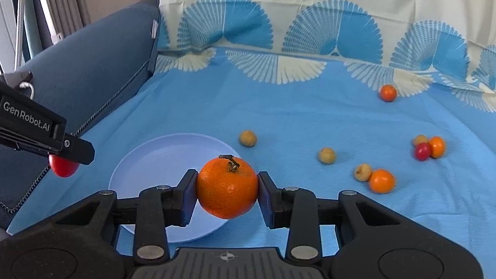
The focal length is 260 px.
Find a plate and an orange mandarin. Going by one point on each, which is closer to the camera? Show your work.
Plate: pixel (161, 157), depth: about 40.0 cm
Orange mandarin: pixel (227, 187), depth: about 11.9 cm
Compare the depths: 11.9 < 40.0
Answer: orange mandarin
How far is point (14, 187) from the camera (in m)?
0.275
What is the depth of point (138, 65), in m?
0.617
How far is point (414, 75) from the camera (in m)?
0.518
